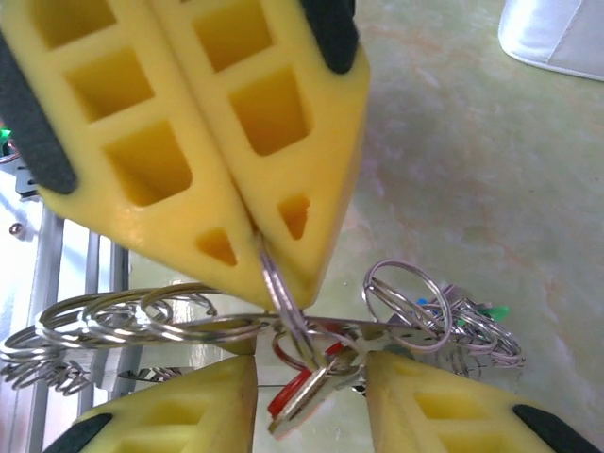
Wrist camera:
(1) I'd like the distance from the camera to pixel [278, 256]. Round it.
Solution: 0.06 m.
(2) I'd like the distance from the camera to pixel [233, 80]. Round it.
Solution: 0.05 m.
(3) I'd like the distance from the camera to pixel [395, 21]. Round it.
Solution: 0.36 m.
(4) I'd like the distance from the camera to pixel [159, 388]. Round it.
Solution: 0.07 m.
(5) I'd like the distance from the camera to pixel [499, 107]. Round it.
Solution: 0.30 m.
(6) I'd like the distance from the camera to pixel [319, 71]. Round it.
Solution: 0.05 m.
